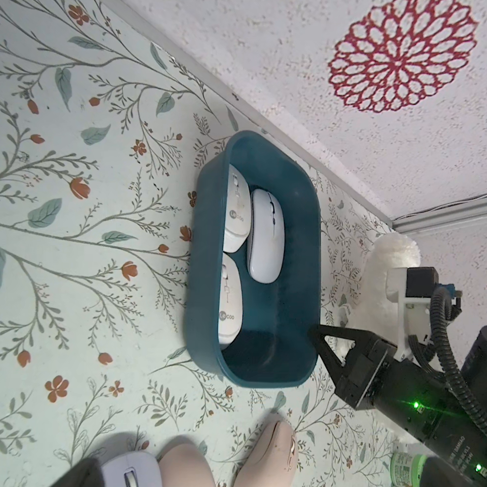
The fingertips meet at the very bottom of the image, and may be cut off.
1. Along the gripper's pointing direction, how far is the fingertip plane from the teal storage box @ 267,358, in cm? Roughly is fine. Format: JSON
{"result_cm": 27}
